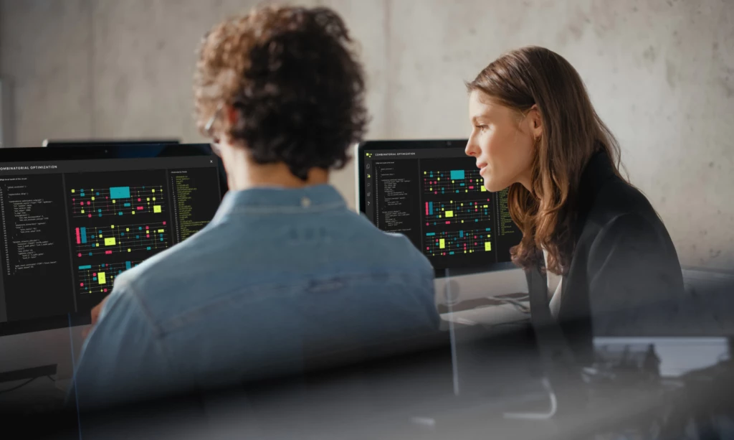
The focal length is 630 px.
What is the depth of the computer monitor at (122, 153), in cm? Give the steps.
Endpoints: (45, 139), (226, 189)
True size ≈ 40.6 cm
Size in pixels = √((226 − 45)² + (189 − 139)²) = 188 px
Distance = focal length × true size / size in pixels = 630 × 40.6 / 188 = 136.1 cm
